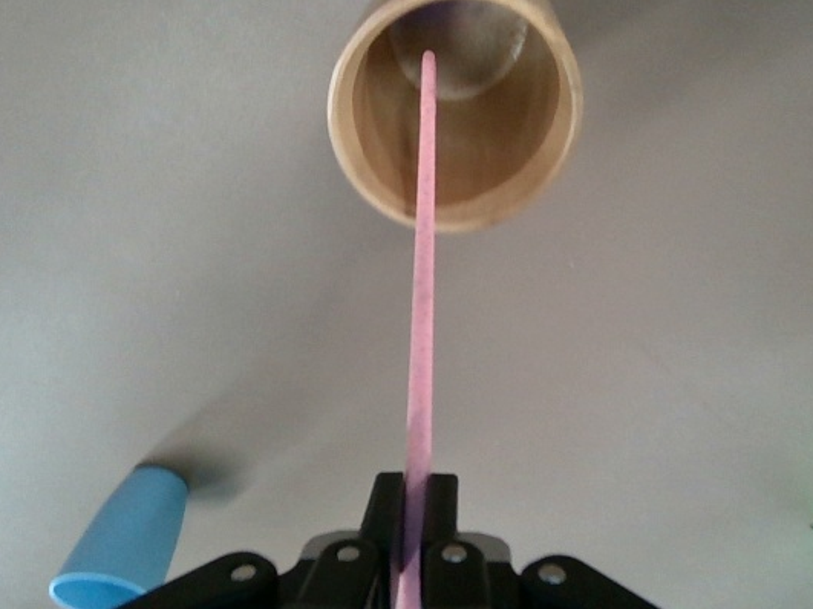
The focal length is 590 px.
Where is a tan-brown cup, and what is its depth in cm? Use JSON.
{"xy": [496, 115], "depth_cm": 26.6}
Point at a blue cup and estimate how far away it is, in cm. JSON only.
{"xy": [120, 560], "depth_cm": 45.1}
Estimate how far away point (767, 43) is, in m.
0.292
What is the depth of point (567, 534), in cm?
58.9
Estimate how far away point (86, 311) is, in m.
0.412
